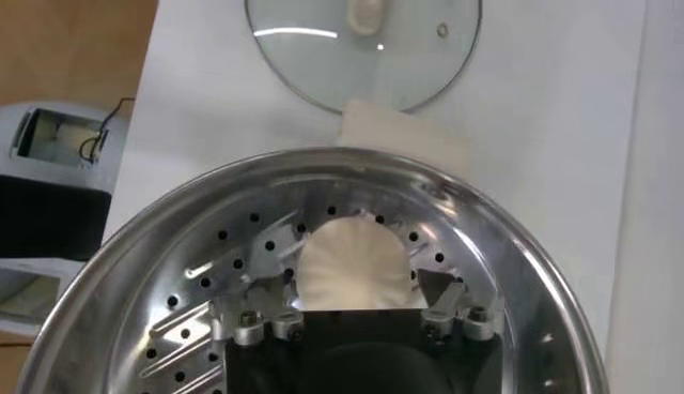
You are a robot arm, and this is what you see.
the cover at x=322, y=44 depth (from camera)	412 mm
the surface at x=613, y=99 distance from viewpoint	449 mm
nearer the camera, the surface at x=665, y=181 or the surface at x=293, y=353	the surface at x=293, y=353
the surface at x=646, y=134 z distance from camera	450 mm
